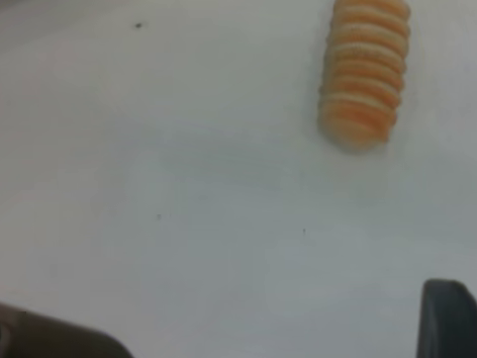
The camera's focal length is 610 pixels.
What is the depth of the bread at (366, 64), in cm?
46.5
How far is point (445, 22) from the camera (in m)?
0.525
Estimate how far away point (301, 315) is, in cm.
41.9
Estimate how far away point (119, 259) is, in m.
0.432
